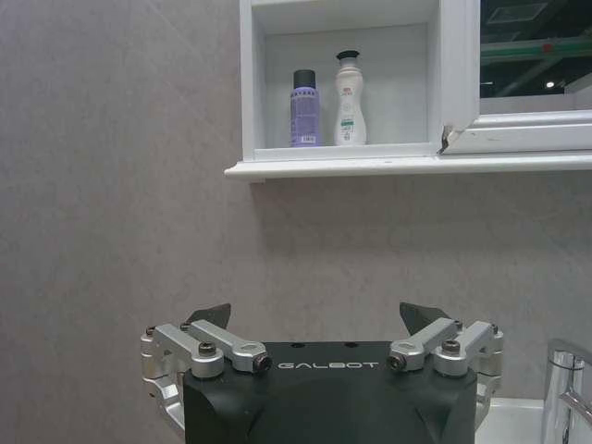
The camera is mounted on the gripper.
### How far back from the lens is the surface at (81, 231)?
about 0.669 metres

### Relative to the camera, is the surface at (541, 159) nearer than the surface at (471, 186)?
yes

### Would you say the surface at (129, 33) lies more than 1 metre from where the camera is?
no

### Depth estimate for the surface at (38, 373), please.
about 0.691 metres

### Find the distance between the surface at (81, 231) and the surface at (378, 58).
about 0.614 metres

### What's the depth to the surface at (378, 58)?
about 0.613 metres

